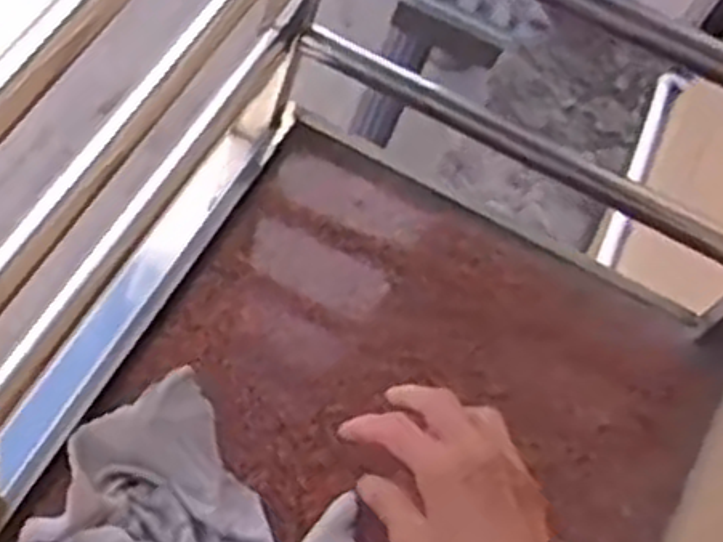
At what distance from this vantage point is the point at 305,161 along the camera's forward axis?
0.75 meters

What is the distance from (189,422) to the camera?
59.6 centimetres

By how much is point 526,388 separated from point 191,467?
23.4 centimetres

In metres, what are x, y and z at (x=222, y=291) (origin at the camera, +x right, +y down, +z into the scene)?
(-0.096, 0.013, 0.695)

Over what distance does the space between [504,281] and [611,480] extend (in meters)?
0.15

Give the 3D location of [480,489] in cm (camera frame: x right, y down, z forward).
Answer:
(5.2, 10.3, 49.4)

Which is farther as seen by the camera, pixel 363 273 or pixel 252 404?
pixel 363 273

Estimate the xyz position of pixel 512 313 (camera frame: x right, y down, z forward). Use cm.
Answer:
(9.5, 3.1, 74.0)

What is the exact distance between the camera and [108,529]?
1.834 ft

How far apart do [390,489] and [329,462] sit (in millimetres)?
120

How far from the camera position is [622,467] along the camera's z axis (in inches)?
26.86

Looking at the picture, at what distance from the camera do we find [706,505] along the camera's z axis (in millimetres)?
631

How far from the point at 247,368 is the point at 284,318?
0.05 meters

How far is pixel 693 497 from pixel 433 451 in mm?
212

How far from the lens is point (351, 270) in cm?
72.6

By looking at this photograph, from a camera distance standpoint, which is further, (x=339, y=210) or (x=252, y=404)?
(x=339, y=210)

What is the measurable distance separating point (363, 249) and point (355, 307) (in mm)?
45

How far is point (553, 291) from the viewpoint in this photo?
753 mm

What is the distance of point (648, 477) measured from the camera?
2.227 feet

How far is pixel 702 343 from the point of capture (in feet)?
2.42
